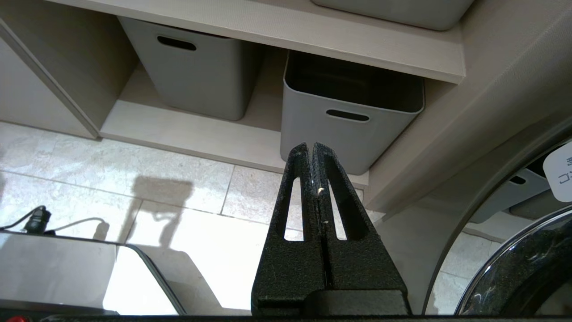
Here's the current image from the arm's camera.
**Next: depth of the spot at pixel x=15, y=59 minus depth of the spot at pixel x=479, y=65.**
0.142 m

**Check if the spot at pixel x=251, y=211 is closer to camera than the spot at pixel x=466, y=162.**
no

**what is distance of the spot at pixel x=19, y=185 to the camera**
0.713 m

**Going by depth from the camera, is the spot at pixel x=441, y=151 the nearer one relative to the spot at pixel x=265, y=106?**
yes

